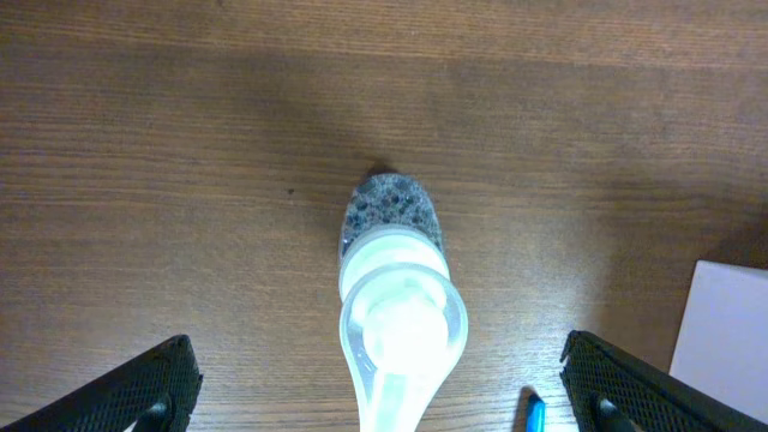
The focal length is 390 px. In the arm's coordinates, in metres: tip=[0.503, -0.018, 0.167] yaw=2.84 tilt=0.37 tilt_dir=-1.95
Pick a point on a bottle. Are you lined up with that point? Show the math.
Bottle: pixel (403, 329)
Where the gripper would land: (381, 340)
Gap right in the image ≈ 0.006 m
Gap up in the image ≈ 0.003 m
Image right, in the arm's axes = (cos(yaw), sin(yaw)) = (cos(2.84), sin(2.84)) = (-0.955, 0.297)
Image up, in the arm's axes = (-sin(yaw), cos(yaw)) = (-0.297, -0.955)
Move = gap right × image right + gap up × image up = 0.006 × (-0.955, 0.297) + 0.003 × (-0.297, -0.955) = (-0.007, -0.001) m
Goal = tip + move = (0.503, -0.018) + (-0.007, -0.001) = (0.496, -0.019) m
Length of the move = √((-0.007)² + (-0.001)²) = 0.007 m
Lined up (within 0.02 m)? 0.007 < 0.02, so yes
